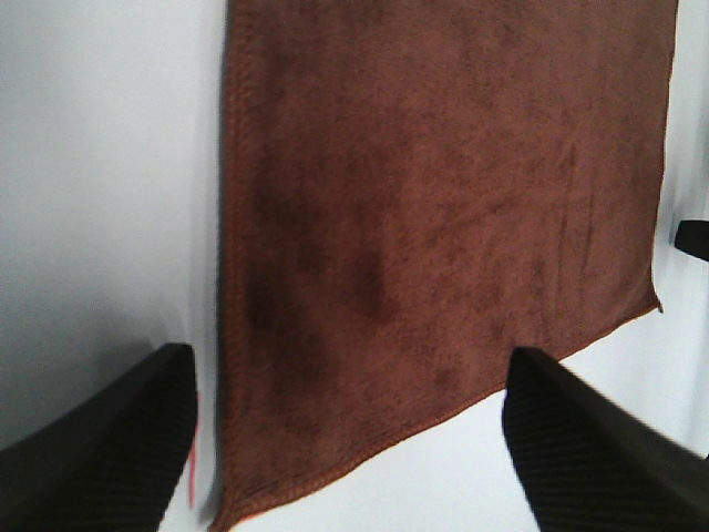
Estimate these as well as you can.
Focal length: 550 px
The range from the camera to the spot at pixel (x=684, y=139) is 39 cm.
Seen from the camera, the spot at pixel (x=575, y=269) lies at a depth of 28 cm.
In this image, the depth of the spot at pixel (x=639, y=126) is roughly 32 cm.
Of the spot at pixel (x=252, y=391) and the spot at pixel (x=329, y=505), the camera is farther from the spot at pixel (x=329, y=505).
